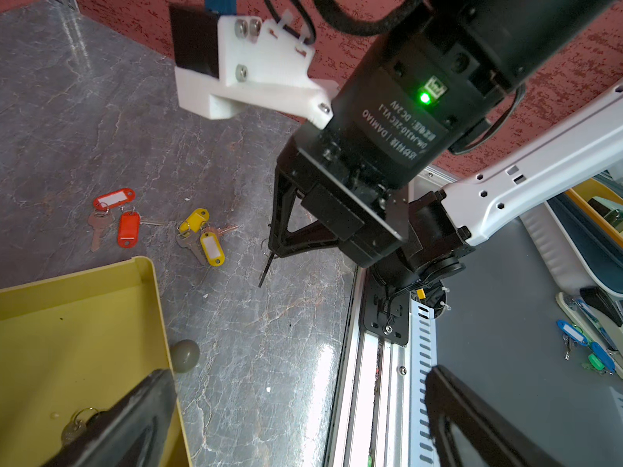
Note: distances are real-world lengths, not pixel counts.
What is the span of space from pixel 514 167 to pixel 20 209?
0.545 m

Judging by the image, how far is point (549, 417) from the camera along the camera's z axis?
400mm

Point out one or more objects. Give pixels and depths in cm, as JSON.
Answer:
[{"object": "grey marbled tabletop", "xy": [28, 122], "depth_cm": 34.6}, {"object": "open yellow drawer", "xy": [28, 343], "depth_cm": 23.7}]

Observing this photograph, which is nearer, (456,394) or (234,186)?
(456,394)

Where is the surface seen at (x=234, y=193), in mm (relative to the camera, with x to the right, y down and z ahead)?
(-121, -59, 408)

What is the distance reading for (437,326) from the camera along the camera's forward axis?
0.412 metres

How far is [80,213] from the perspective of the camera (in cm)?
31.3

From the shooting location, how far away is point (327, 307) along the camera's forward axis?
0.369 meters

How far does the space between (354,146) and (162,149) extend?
38.7 cm

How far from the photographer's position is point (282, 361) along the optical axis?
31.5 cm

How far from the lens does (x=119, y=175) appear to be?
355 millimetres

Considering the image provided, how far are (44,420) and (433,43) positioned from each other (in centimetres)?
37.3

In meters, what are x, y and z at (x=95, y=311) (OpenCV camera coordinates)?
(-0.231, 0.078, 0.269)

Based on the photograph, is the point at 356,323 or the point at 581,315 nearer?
the point at 356,323

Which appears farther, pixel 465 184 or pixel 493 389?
pixel 493 389

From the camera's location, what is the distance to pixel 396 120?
0.109 metres

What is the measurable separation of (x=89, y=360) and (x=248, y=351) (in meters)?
0.156

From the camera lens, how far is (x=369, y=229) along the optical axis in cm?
11.7
